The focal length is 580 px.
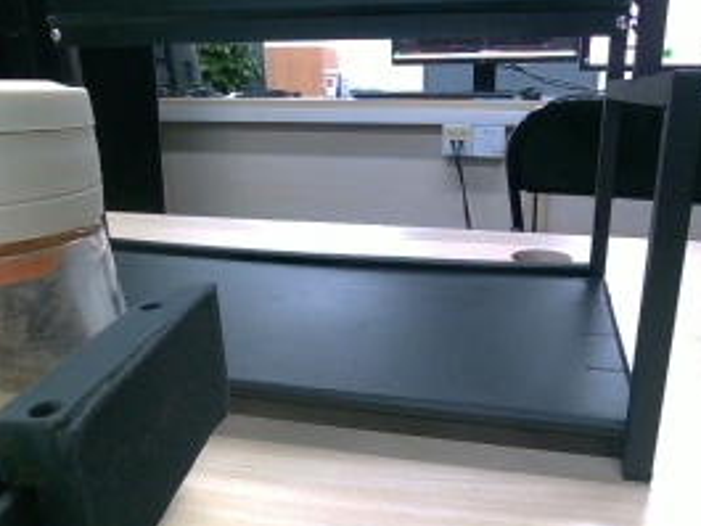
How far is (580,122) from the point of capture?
886 mm

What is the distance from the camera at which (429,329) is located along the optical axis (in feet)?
1.02

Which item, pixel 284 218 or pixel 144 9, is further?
pixel 284 218

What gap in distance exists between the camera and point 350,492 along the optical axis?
8.11 inches

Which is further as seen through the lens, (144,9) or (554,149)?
(554,149)

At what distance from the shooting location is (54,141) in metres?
0.14

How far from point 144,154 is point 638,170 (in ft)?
3.85

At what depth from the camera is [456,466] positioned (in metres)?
0.21

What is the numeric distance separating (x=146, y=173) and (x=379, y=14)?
1.31 m

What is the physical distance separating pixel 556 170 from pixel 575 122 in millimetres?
86

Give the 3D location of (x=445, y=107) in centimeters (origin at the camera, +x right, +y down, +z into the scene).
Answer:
(26.6, -43.2, 157.6)

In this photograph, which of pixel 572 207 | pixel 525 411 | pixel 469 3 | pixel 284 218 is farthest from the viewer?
pixel 284 218

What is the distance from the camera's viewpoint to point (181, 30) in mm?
391

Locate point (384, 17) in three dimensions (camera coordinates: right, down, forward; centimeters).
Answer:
(2.1, -14.6, 34.3)

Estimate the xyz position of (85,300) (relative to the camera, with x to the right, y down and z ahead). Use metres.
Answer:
(-0.063, 0.009, 0.148)

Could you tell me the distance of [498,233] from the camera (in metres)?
0.54

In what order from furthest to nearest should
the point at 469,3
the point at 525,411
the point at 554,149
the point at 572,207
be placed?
the point at 572,207
the point at 554,149
the point at 469,3
the point at 525,411

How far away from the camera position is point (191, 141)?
1864 mm

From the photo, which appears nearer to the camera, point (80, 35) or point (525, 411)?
point (525, 411)

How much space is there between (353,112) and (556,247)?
125.8 centimetres

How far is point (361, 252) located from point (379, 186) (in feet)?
4.04

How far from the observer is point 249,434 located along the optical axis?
0.804 ft
